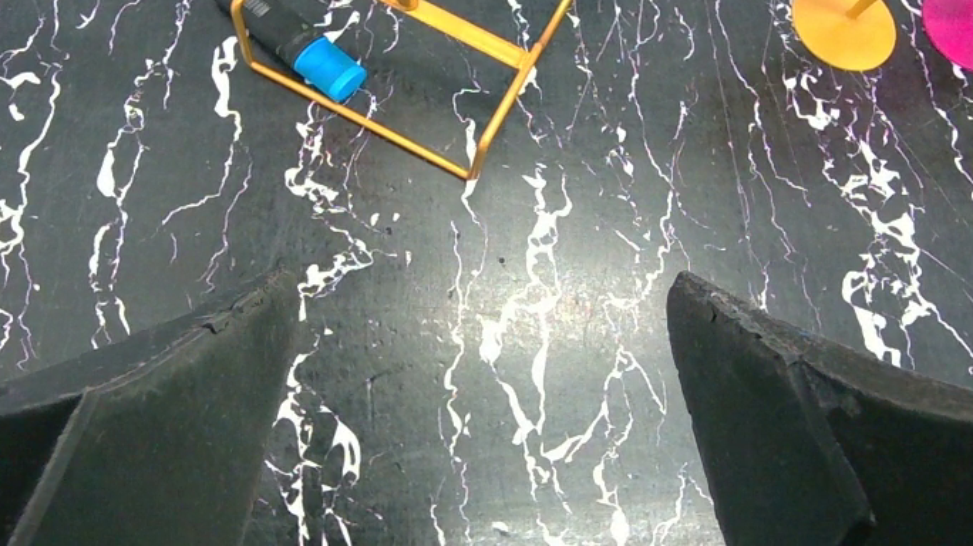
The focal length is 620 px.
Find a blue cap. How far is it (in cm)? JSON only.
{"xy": [327, 68], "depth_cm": 34.6}
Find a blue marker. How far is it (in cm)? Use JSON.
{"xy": [278, 27], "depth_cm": 35.1}
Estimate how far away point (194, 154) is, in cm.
33.8
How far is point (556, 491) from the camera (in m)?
0.306
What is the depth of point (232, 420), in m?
0.111
